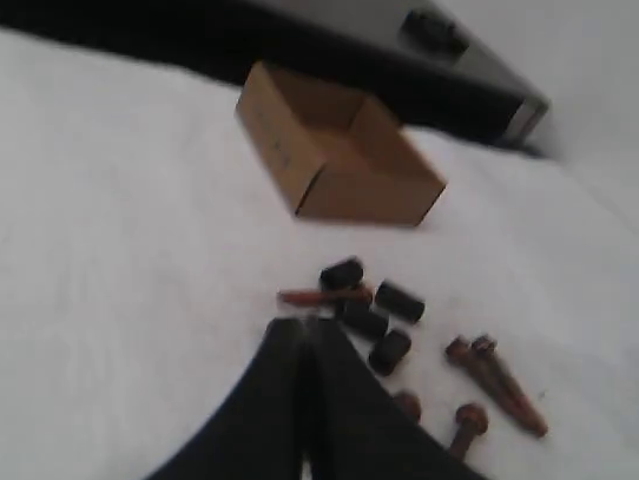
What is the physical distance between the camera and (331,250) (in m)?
0.447

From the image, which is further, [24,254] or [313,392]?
[24,254]

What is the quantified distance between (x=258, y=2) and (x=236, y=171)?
0.920ft

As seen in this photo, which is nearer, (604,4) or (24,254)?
(24,254)

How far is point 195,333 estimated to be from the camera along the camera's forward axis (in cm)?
32.4

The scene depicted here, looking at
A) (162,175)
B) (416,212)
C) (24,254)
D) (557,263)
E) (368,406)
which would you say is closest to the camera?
(368,406)

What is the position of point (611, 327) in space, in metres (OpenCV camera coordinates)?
(0.273, 0.081, 0.566)

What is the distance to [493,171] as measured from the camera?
0.760 metres

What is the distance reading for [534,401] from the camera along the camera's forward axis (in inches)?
16.65

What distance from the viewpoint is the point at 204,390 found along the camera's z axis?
299 millimetres

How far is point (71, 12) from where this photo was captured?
59.5 centimetres

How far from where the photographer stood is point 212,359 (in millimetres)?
317

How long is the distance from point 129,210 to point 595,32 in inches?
31.04

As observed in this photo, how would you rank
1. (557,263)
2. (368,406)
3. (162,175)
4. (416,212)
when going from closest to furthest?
(368,406) < (162,175) < (416,212) < (557,263)

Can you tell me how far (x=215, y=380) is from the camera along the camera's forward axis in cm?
30.7

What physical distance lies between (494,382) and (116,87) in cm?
37.8

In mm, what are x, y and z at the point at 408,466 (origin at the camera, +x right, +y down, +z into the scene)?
(10, 26, 70)

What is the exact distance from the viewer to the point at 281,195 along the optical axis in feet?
1.554

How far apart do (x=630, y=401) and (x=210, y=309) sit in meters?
0.348

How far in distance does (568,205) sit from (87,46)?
619mm

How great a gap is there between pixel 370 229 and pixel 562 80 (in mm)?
590

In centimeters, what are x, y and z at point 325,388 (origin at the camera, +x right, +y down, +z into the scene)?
(0.1, 2.3, 9.1)

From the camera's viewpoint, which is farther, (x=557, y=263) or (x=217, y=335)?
(x=557, y=263)
